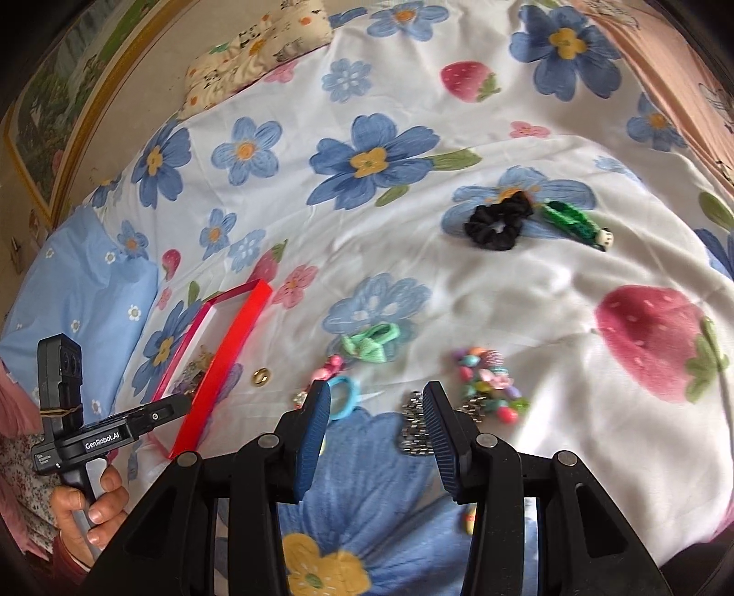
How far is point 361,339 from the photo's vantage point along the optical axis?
0.254 m

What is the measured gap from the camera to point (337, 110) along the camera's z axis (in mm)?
484

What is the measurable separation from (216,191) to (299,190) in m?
0.230

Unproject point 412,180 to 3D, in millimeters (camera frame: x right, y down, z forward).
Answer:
(63, -213, 412)

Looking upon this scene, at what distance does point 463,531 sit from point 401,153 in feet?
1.811

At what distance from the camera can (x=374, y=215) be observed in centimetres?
38.0

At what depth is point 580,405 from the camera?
0.126 meters

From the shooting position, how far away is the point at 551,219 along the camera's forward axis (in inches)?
8.83

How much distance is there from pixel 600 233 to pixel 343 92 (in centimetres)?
55.3

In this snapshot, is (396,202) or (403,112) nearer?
(396,202)

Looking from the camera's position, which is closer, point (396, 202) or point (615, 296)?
point (615, 296)

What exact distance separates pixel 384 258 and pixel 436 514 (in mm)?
258

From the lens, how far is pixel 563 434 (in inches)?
4.85

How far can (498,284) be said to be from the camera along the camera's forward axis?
8.69 inches

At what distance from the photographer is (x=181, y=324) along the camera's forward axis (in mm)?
536

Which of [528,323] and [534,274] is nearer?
[528,323]

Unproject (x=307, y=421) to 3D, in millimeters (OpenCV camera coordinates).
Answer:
(-22, 36, 89)

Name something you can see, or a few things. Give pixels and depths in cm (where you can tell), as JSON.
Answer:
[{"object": "blue pillow", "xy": [74, 311]}, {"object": "black scrunchie", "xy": [497, 224], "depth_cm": 24.0}, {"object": "green bow tie", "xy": [371, 344]}, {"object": "chain", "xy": [415, 429]}, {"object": "green clip", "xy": [573, 223], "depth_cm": 20.4}, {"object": "blue tie", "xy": [344, 396]}]
